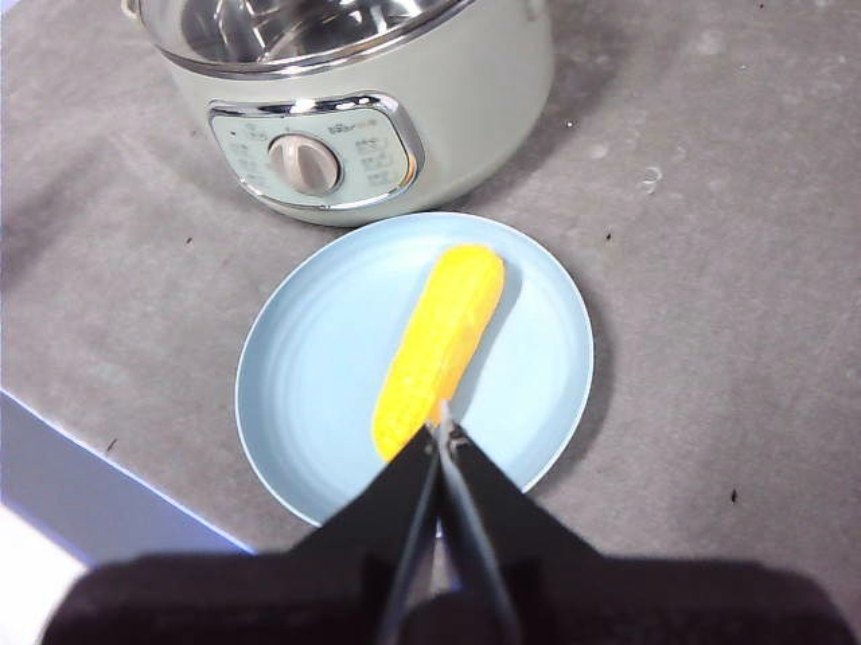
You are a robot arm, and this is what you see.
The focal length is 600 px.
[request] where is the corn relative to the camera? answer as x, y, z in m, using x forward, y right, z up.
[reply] [0.325, 0.006, 0.004]
